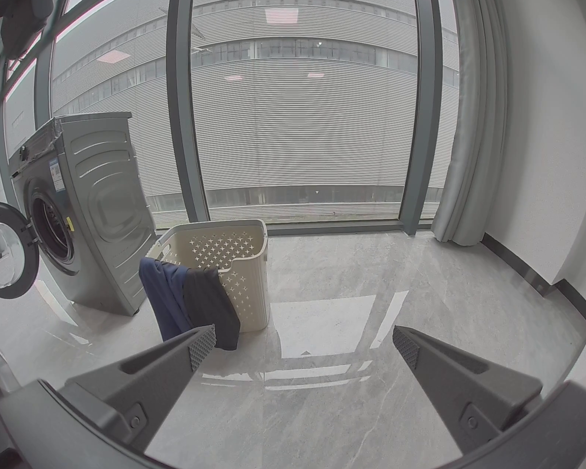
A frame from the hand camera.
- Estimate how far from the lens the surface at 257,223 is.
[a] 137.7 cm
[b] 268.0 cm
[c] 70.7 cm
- [c] 70.7 cm
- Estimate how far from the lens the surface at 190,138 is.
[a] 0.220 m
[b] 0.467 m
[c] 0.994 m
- [c] 0.994 m
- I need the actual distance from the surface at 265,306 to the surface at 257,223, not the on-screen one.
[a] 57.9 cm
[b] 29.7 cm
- [b] 29.7 cm
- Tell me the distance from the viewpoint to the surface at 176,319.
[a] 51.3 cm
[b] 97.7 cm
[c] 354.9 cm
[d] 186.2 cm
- [a] 51.3 cm
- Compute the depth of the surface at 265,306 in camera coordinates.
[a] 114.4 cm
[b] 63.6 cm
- [b] 63.6 cm
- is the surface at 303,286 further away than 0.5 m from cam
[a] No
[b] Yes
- [b] Yes
